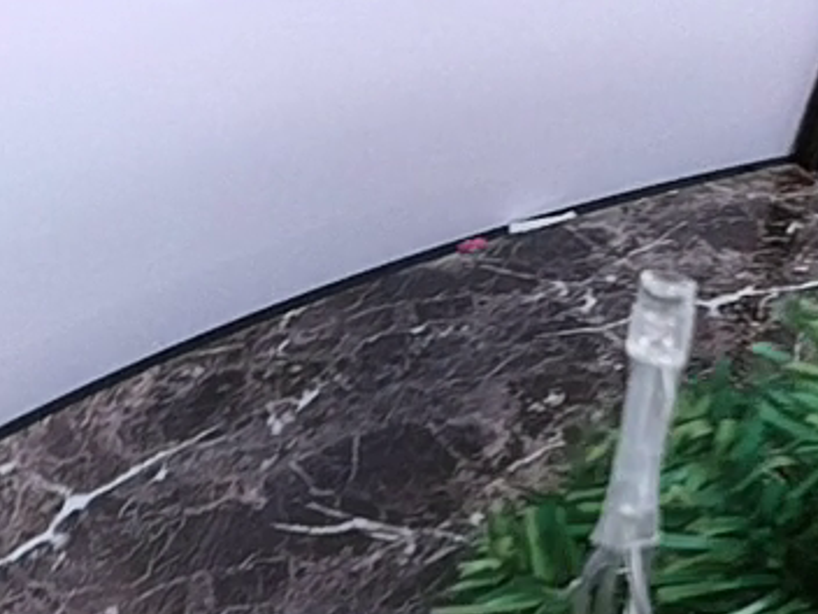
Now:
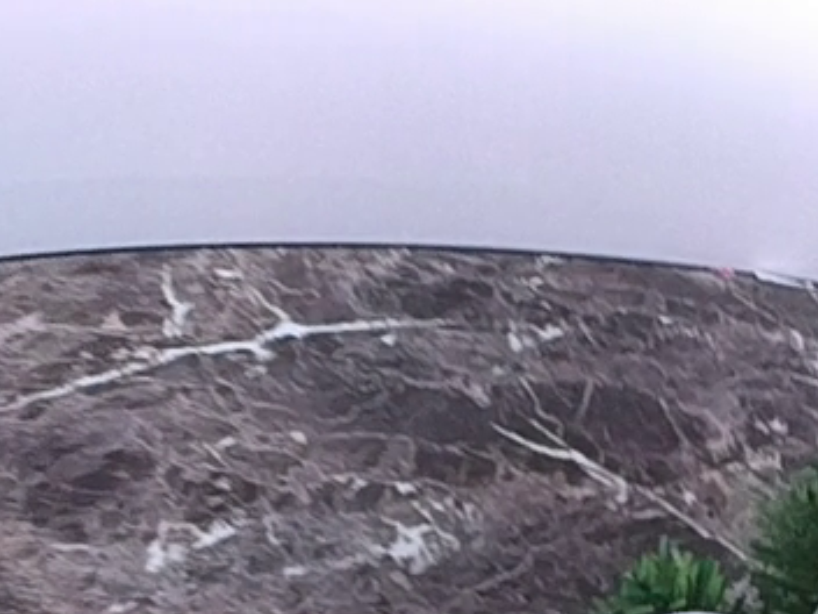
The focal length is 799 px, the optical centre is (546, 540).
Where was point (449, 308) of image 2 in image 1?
[208, 414]
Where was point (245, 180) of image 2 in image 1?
out of view
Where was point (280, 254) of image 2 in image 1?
[45, 425]
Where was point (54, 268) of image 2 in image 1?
out of view
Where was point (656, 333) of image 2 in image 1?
[410, 350]
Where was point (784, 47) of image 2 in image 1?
[442, 11]
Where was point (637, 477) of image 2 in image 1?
[421, 520]
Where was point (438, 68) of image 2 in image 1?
[108, 193]
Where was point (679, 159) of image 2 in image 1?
[382, 160]
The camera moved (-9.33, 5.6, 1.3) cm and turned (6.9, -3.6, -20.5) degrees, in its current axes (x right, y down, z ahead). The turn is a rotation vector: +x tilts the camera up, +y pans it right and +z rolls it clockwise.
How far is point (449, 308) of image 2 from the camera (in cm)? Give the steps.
Match in image 1: (208, 414)
Lens distortion: too large to triangulate
Estimated depth ≈ 47.9 cm
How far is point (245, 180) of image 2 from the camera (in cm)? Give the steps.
Match in image 1: out of view, so can't triangulate
Estimated depth ≈ 46.2 cm
